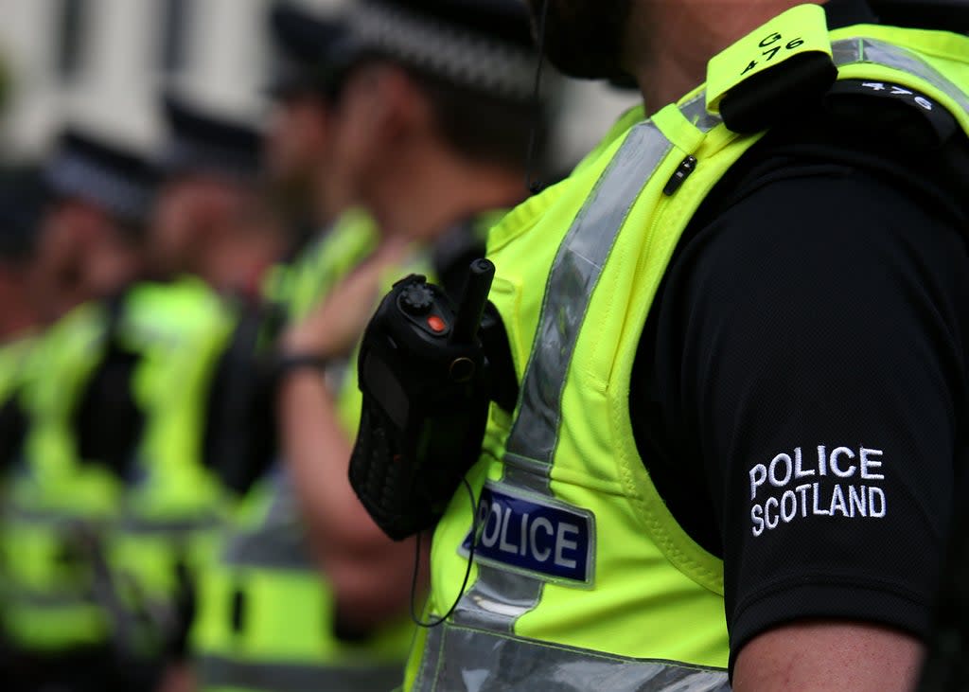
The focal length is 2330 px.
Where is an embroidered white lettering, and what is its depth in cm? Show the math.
Location: (818, 490)
Opposite edges: (751, 497), (884, 476)
Size in the image = √((884 - 751)² + (497 - 476)²) = 135 px
Actual size ≈ 6.7 cm
Depth = focal length × actual size / size in the image = 2330 × 6.7 / 135 = 115.6 cm
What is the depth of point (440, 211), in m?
2.147
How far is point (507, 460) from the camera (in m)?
1.325
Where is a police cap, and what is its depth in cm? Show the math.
Location: (101, 174)
Opposite edges: (53, 153), (152, 197)
Size in the image = √((152 - 53)² + (197 - 153)²) = 108 px
Actual size ≈ 19.7 cm
Depth = focal length × actual size / size in the image = 2330 × 19.7 / 108 = 425.0 cm
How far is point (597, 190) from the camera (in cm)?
131.3
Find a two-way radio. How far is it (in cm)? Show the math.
Location: (419, 400)
Opposite edges: (396, 538), (474, 260)
Size in the image = √((474 - 396)² + (538 - 260)²) = 289 px
Actual size ≈ 16.6 cm
Depth = focal length × actual size / size in the image = 2330 × 16.6 / 289 = 133.8 cm
